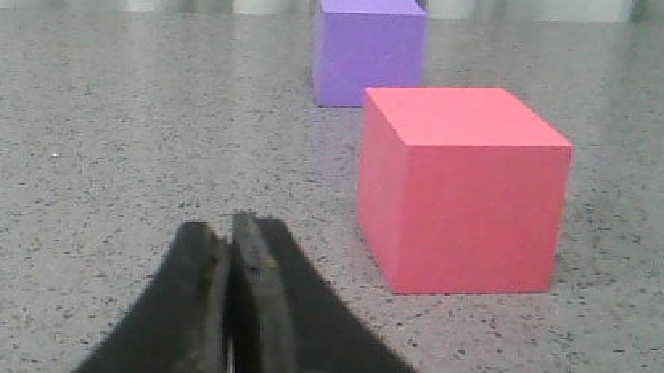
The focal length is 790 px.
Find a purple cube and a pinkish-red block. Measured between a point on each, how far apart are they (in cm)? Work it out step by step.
Purple cube: pixel (372, 32), depth ≈ 46.7 cm
Pinkish-red block: pixel (463, 169), depth ≈ 27.8 cm
Difference in the image plane ≈ 6.3 cm
Depth difference = 46.7 − 27.8 = 18.9 cm
Straight-line distance = √(difference in the image plane² + depth difference²) = √(6.3² + 18.9²) = 19.9 cm
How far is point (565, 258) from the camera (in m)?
0.32
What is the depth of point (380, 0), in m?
0.50
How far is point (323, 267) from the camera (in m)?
0.31
